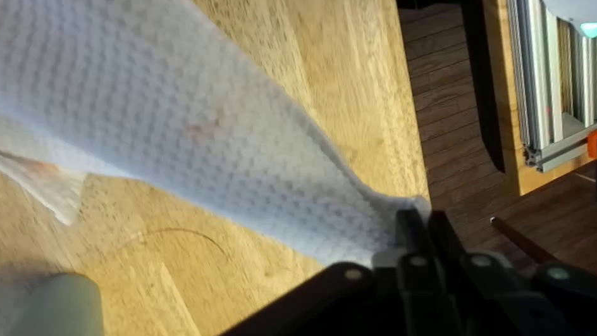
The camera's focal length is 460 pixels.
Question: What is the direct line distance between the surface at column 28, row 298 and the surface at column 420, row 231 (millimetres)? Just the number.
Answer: 425

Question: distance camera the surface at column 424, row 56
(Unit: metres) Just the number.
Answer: 1.457

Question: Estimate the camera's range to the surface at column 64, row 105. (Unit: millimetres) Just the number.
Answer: 163

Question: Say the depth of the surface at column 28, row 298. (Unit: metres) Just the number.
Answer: 0.445

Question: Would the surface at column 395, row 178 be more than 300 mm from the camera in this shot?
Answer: yes

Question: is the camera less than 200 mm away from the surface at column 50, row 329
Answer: no

